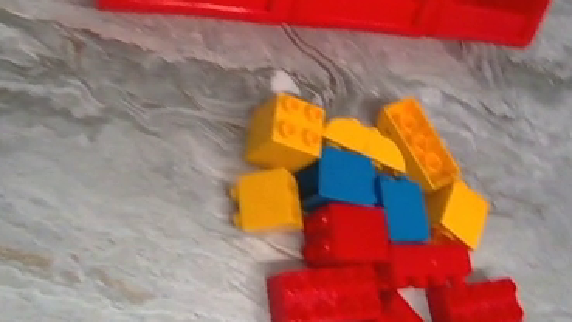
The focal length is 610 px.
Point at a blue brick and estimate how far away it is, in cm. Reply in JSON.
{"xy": [400, 195], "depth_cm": 37.9}
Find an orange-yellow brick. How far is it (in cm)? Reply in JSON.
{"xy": [456, 208], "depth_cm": 39.9}
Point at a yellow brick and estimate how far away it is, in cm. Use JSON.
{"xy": [287, 123], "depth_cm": 34.4}
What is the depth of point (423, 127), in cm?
42.5
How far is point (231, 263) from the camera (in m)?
0.341
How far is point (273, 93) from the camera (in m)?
0.400
